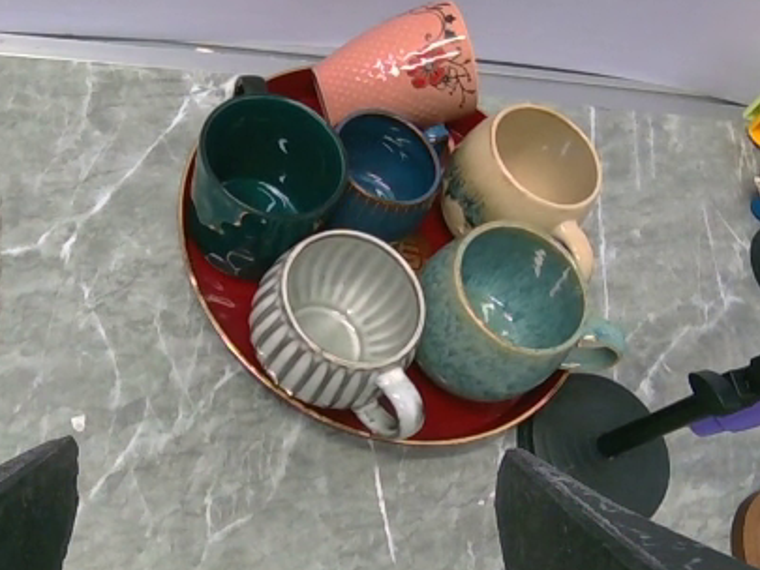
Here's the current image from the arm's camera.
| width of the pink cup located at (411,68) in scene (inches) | 3 |
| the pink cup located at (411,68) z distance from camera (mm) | 492 |
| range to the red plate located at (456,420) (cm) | 48 |
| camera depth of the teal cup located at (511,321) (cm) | 50 |
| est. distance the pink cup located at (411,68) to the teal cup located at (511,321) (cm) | 18 |
